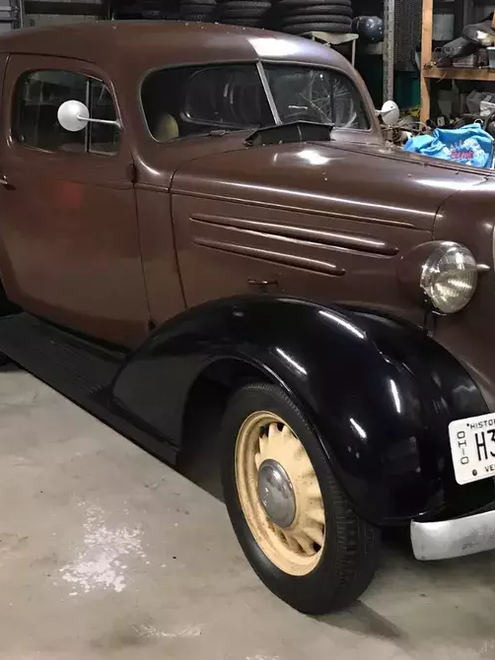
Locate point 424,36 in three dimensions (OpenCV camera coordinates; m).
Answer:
(1.49, -2.48, 7.35)

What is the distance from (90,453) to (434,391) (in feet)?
6.37

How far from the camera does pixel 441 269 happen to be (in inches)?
96.7

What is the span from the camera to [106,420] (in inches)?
131

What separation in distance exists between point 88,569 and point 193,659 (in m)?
0.61

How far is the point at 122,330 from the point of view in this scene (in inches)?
152

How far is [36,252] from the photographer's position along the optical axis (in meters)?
4.18

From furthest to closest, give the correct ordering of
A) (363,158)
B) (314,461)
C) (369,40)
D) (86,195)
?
(369,40) > (86,195) > (363,158) > (314,461)

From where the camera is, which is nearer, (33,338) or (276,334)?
(276,334)

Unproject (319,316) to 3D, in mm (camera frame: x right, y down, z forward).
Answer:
(208, -39, 2544)

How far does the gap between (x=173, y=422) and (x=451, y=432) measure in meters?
1.02

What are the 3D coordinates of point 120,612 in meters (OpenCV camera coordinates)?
(-0.39, 0.86, 2.78)

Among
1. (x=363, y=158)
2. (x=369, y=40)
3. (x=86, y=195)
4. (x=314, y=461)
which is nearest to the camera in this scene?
(x=314, y=461)

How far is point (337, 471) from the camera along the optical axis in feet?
7.73

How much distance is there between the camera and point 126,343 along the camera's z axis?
389cm

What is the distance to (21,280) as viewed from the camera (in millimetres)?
4381

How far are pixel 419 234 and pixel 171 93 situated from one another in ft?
4.65

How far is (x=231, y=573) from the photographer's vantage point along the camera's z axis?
296 centimetres

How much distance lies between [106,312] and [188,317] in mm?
1031

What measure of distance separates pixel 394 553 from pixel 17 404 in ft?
7.23

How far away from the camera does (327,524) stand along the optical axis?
8.19 ft

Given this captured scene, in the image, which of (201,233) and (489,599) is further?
(201,233)
